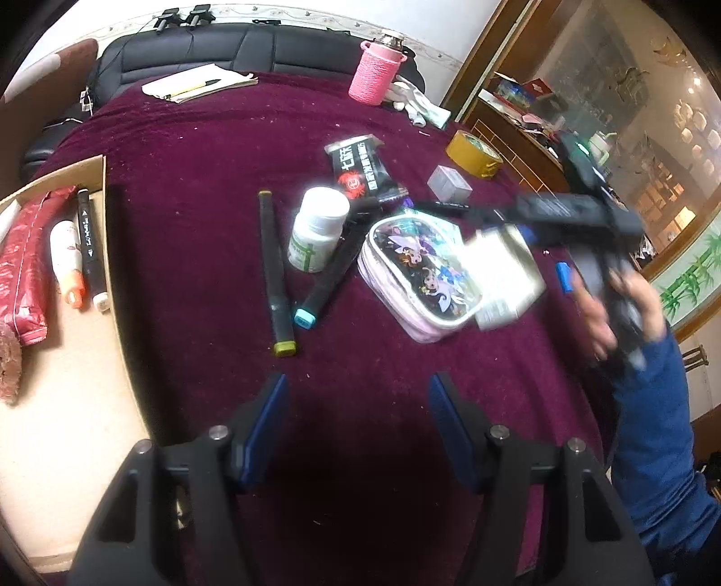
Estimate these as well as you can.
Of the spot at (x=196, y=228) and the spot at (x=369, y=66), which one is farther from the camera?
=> the spot at (x=369, y=66)
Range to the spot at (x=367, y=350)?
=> 18.7 cm
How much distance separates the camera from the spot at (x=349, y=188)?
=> 24.3 cm
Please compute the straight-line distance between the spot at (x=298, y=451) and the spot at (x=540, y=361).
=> 25.2 cm
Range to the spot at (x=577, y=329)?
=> 31.5 cm
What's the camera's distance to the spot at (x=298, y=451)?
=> 13.7 cm
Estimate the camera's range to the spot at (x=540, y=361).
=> 24.6 cm
